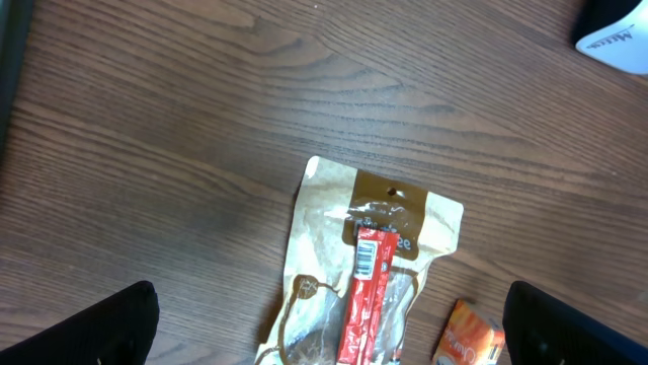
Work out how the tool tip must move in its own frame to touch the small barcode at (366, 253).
3.3 cm right, 9.5 cm down, 14.1 cm forward
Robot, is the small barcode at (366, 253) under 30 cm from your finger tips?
Yes
